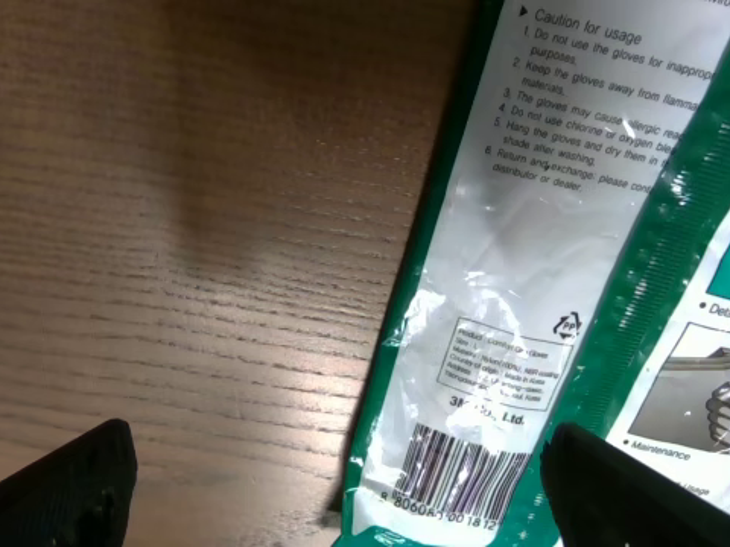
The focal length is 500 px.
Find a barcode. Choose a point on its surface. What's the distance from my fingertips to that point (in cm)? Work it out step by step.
Where the fingertips would meet: at (331, 449), depth ≈ 9.5 cm
Barcode: at (460, 479), depth ≈ 15.2 cm
Ahead = object depth − fingertip depth = 15.2 − 9.5 = 5.7 cm
Right of the fingertips ≈ 3.9 cm
Down from the fingertips ≈ 3.0 cm
Straight-line distance = √(ahead² + right² + down²) = √(5.7² + 3.9² + 3.0²) = 7.5 cm
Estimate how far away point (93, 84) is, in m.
0.122
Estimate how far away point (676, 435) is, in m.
0.145
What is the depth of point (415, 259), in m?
0.134
